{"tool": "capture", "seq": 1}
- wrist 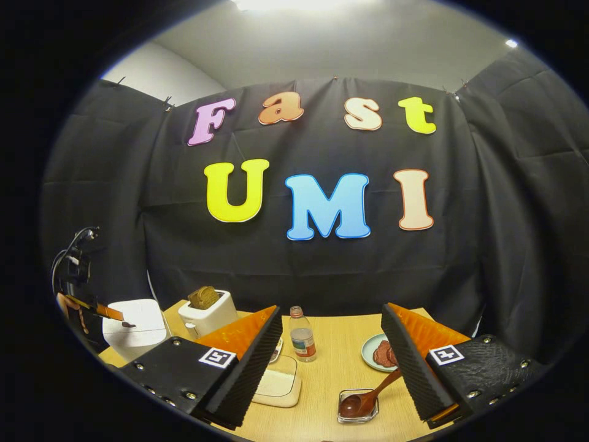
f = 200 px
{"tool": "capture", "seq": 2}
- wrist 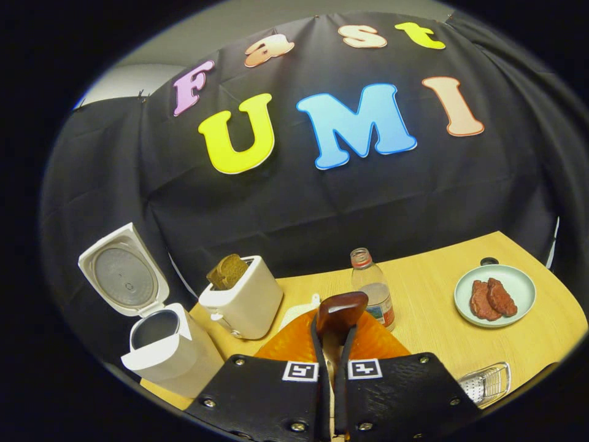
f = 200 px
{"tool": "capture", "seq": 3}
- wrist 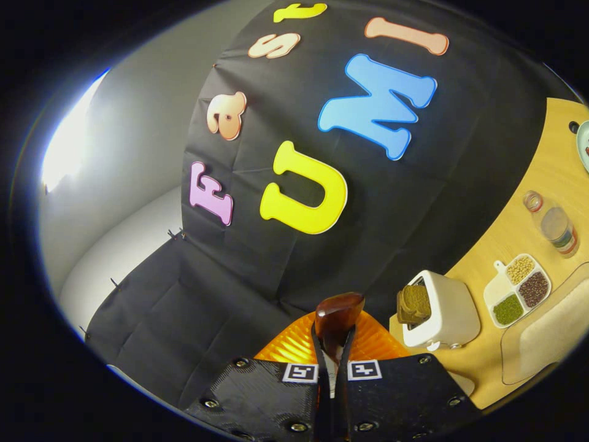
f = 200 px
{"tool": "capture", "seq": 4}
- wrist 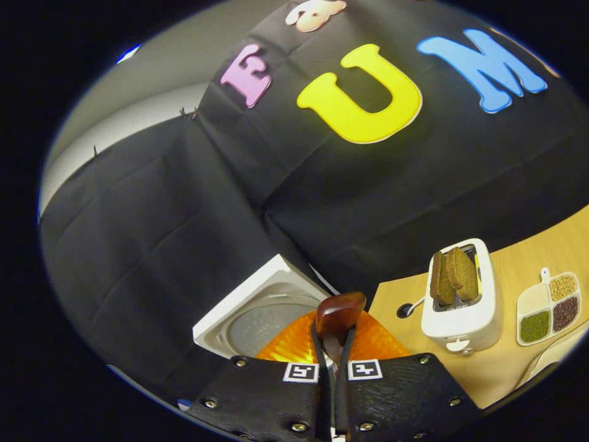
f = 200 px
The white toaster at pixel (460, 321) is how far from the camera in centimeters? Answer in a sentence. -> Its depth is about 17.3 cm.
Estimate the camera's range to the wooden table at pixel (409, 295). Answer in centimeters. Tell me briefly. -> About 49.3 cm from the camera.
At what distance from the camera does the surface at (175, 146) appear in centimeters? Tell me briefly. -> Close to 73.9 cm.
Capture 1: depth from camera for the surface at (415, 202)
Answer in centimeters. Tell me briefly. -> 73.6 cm from the camera.
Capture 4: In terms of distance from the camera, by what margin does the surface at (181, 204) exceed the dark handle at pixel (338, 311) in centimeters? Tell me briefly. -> Approximately 71.3 cm.
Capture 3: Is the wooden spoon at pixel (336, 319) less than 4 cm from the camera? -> No.
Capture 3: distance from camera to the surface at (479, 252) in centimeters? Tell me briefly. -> About 39.7 cm.
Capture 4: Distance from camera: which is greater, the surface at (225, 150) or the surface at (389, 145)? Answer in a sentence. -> The surface at (225, 150) is the farther one.
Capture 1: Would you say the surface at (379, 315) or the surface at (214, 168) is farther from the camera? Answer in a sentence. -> The surface at (214, 168) is further away.
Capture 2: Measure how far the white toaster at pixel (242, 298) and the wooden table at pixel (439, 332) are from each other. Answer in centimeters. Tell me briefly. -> Close to 42.7 cm.
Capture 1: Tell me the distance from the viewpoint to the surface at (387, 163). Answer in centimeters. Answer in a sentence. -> The surface at (387, 163) sits about 77.6 cm away.
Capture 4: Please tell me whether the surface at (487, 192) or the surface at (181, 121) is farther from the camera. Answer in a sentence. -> The surface at (181, 121) is further away.
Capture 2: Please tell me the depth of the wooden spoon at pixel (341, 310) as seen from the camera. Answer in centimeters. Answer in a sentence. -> It's roughly 9.1 cm from the lens.
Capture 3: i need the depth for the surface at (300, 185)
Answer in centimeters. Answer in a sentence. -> It's roughly 69.1 cm from the lens.
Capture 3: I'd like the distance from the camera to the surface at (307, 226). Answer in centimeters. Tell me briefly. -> Approximately 72.9 cm.
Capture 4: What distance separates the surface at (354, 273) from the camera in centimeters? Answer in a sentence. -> Its depth is about 68.5 cm.
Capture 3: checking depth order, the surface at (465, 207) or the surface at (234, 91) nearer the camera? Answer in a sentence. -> The surface at (465, 207) is closer.
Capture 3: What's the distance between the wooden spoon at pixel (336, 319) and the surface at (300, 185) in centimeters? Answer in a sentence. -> They're about 63.3 cm apart.
